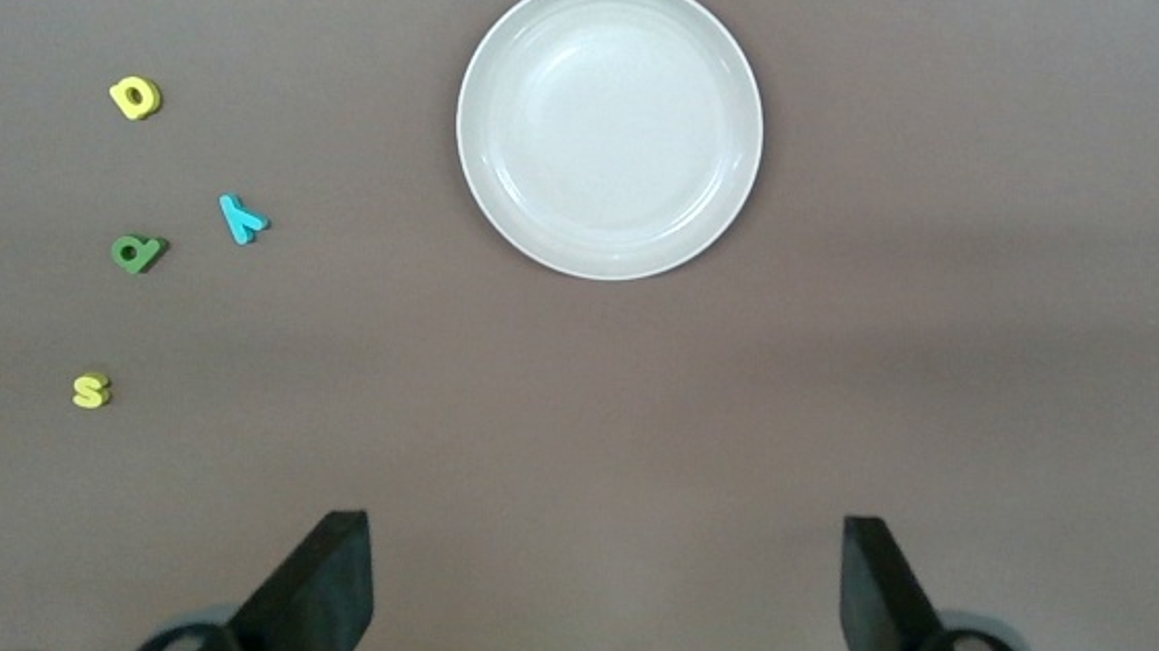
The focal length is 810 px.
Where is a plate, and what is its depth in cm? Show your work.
Position in the image: (608, 98)
Opposite edges: (457, 127), (761, 127)
Apparent span = 761 - 457 = 304 px
Real span: about 19.8 cm
Depth = focal length * real span / apparent span = 810 * 19.8 / 304 = 52.8 cm
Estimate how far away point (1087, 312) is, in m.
0.58
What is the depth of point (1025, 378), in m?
0.59
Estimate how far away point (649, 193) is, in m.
0.55
